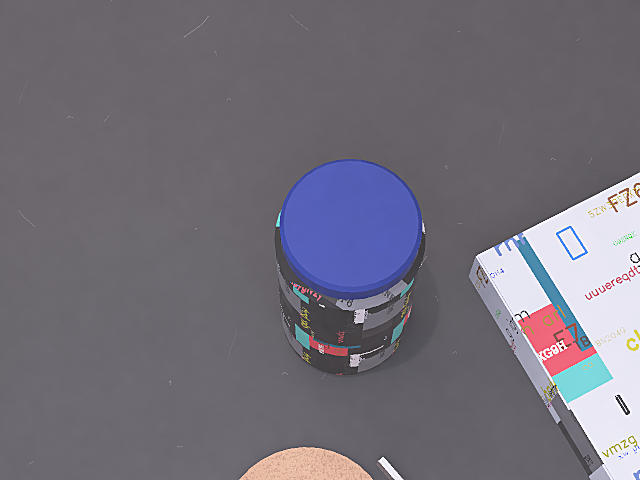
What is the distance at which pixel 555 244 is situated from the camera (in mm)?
687

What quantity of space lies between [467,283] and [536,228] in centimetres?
5.4

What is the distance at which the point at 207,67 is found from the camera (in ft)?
2.508

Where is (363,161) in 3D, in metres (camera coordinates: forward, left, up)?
(0.583, -0.020, 0.037)

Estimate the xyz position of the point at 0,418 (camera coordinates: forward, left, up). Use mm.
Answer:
(688, 176, -98)

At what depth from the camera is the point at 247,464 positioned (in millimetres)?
680

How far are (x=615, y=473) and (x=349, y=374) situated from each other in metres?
0.151

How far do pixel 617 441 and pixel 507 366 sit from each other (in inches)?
3.07

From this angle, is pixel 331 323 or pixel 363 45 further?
pixel 363 45

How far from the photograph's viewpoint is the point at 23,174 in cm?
73.9

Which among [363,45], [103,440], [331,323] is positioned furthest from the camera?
[363,45]

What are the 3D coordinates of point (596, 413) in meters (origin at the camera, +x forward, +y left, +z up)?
(0.654, -0.145, -0.091)

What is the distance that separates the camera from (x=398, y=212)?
573 millimetres

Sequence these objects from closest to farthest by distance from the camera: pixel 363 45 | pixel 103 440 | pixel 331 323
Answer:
pixel 331 323
pixel 103 440
pixel 363 45

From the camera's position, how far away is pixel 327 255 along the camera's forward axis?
56.6 centimetres

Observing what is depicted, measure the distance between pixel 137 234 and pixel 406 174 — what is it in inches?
6.36

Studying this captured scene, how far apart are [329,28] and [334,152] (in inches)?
3.31

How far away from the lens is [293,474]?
0.674 metres

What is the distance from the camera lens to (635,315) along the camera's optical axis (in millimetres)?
673

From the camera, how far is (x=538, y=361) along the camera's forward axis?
0.667 m

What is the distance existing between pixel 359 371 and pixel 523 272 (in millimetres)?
105

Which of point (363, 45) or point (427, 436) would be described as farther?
point (363, 45)

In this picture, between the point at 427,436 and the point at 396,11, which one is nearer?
the point at 427,436
